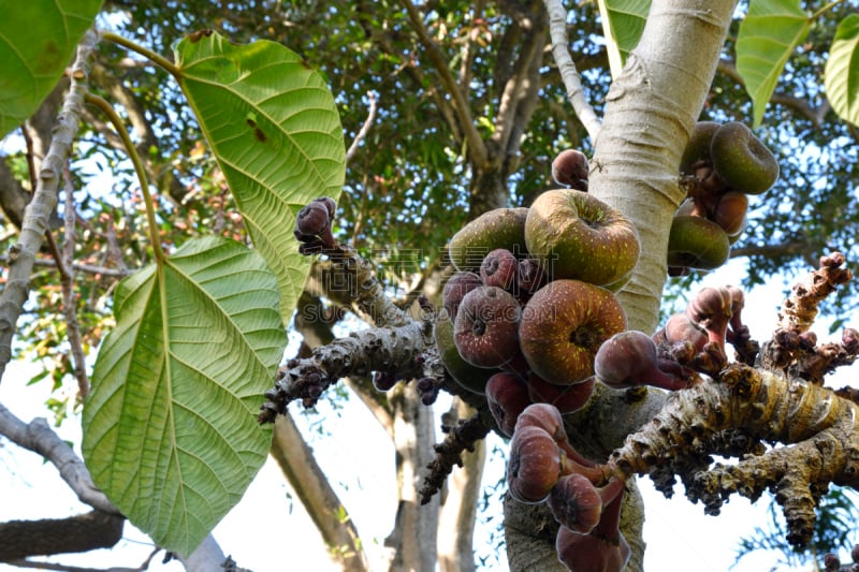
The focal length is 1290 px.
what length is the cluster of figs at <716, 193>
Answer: Roughly 7.9 centimetres at its longest.
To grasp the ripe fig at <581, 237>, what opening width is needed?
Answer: I'd estimate 4.7 centimetres.
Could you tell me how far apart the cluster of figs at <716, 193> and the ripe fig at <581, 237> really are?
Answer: Best guess: 15.6 centimetres.
